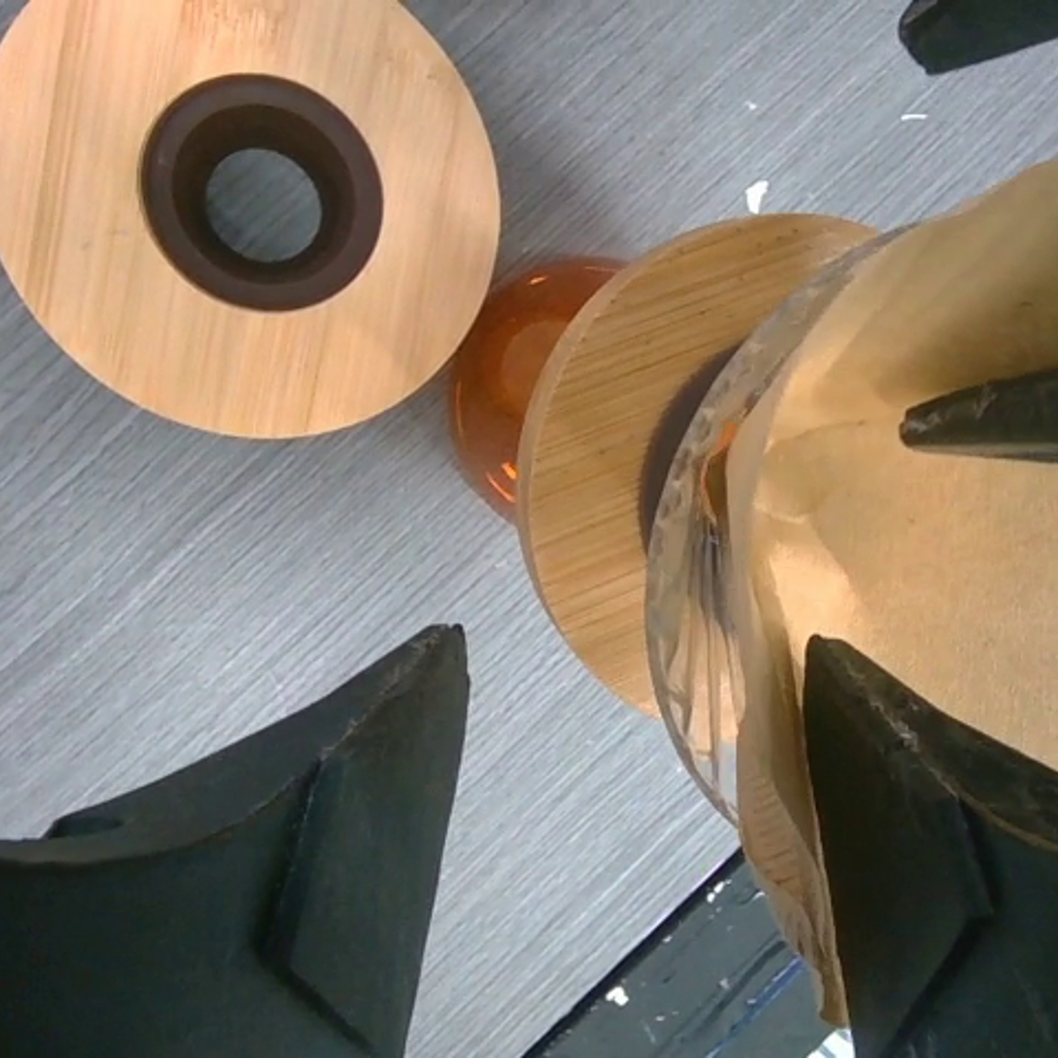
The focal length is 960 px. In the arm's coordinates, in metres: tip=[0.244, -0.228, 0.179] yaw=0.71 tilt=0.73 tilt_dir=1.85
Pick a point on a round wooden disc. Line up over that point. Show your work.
Round wooden disc: at (287, 369)
Spot straight below the gripper: (631, 648)
Gap right in the image ≈ -0.047 m
Gap up in the image ≈ 0.039 m
Image right, in the arm's axes = (cos(yaw), sin(yaw)) = (cos(0.71), sin(0.71)) = (0.758, 0.652)
Image up, in the arm's axes = (-sin(yaw), cos(yaw)) = (-0.652, 0.758)
Move = gap right * image right + gap up * image up = -0.047 * (0.758, 0.652) + 0.039 * (-0.652, 0.758) = (-0.061, -0.001) m
Target = tip + move = (0.244, -0.228) + (-0.061, -0.001) = (0.183, -0.229) m
Length of the move = sqrt((-0.061)^2 + (-0.001)^2) = 0.061 m
Lined up before moving (within 0.02 m)? 0.061 >= 0.02, so no
